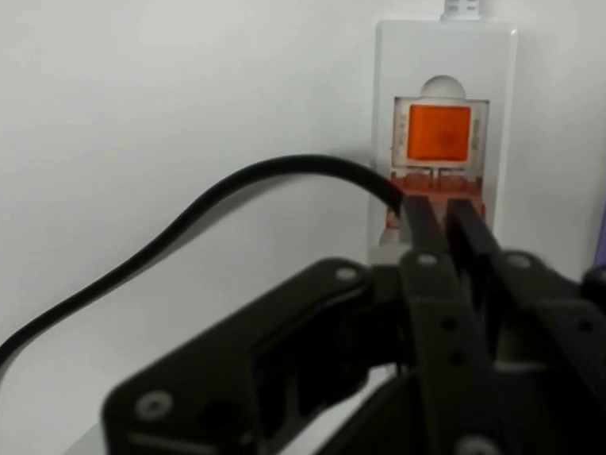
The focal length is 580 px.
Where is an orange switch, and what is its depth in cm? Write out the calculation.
Location: (440, 122)
Edge pixels: (408, 132), (469, 134)
Apparent size = sqrt((469 - 408)^2 + (134 - 132)^2) = 61 px
Physical size ≈ 2.2 cm
Distance = focal length * physical size / apparent size = 580 * 2.2 / 61 = 20.9 cm
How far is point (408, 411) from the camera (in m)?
0.09
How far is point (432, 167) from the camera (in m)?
0.21
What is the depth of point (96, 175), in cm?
27.1
